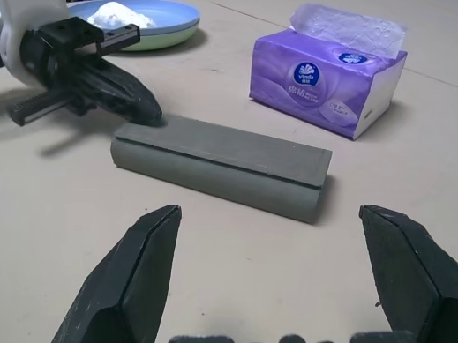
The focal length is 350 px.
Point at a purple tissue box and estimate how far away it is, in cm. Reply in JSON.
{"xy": [330, 78], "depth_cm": 29.8}
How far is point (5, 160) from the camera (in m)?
0.26
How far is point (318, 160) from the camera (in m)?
0.24
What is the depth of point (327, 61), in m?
0.30
